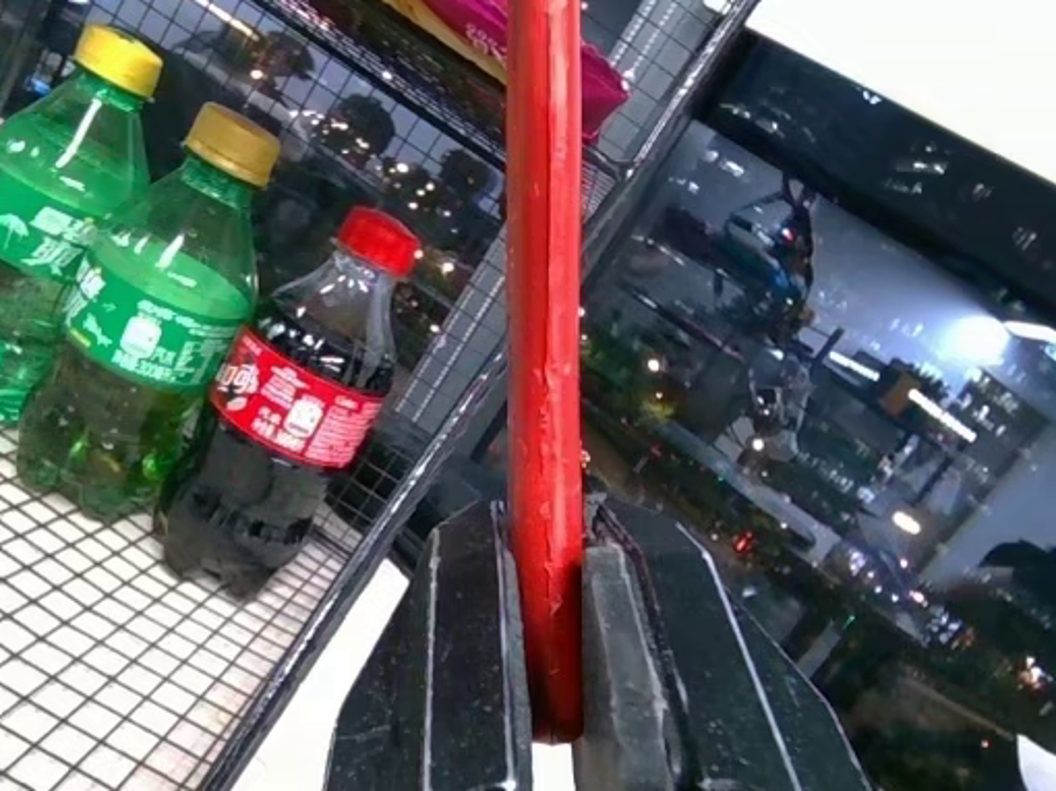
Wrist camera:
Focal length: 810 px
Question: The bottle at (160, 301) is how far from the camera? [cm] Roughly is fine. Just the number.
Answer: 27

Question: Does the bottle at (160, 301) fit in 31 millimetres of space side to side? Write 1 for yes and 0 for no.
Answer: 0

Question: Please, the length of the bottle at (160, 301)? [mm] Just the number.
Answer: 148

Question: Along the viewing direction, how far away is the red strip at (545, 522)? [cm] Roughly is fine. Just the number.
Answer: 8

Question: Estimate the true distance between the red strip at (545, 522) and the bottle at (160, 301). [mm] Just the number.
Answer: 230

